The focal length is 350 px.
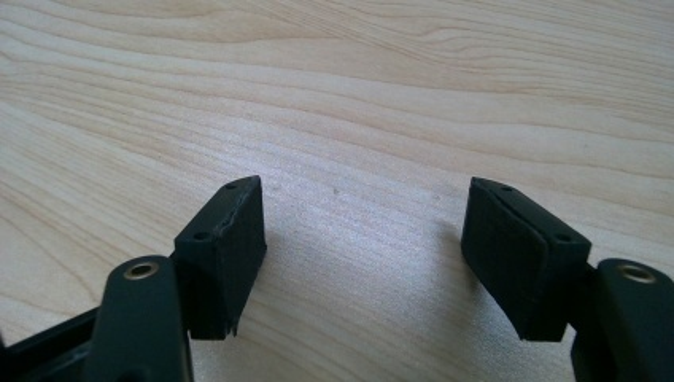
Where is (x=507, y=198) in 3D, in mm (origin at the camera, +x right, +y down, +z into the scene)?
(39, 2, 78)

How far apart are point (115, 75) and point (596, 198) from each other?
186 mm

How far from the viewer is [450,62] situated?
14.6 cm

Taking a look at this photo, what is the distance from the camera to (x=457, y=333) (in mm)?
95

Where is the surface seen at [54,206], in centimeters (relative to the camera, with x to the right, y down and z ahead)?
(-9.3, 0.5, 11.3)

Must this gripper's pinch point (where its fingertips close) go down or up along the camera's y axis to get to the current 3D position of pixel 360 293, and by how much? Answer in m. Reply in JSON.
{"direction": "down", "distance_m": 0.023}

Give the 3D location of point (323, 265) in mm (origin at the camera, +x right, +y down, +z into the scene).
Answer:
(-4, 22, 104)

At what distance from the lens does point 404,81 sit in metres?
0.140

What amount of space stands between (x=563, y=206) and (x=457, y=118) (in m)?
0.047

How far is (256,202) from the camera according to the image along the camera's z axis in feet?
0.282

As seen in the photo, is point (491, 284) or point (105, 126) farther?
point (105, 126)

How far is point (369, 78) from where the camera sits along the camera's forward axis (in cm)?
14.1

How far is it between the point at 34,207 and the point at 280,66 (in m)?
0.100

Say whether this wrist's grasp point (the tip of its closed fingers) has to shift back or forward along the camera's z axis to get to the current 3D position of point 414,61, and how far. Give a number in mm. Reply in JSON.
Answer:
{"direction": "forward", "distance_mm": 34}

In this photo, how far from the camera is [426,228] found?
0.361 feet

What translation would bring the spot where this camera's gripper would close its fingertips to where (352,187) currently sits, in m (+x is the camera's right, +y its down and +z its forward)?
(-0.004, -0.008, 0.005)

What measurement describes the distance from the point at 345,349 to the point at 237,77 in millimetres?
110

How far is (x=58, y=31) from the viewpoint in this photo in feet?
0.495

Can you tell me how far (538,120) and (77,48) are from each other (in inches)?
7.56

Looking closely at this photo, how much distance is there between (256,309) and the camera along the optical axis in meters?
0.098

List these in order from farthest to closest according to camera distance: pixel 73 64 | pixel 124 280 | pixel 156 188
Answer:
pixel 73 64 → pixel 156 188 → pixel 124 280

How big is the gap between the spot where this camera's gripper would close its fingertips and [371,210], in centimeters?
0.3

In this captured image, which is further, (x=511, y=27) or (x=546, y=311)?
(x=511, y=27)

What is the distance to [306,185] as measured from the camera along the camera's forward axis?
0.117m

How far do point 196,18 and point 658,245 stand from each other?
0.199 m

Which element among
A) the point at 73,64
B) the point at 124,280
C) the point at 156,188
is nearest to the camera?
the point at 124,280
